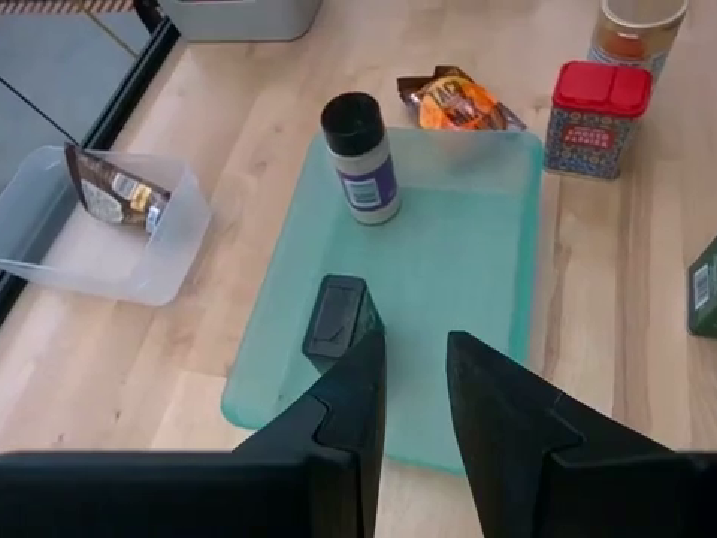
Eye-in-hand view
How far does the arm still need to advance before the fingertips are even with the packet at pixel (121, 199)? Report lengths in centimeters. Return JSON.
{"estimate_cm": 34.7}
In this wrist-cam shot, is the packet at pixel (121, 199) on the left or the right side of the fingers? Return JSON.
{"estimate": "left"}
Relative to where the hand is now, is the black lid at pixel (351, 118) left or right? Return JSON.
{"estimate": "left"}
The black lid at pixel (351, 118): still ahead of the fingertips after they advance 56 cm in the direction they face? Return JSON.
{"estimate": false}
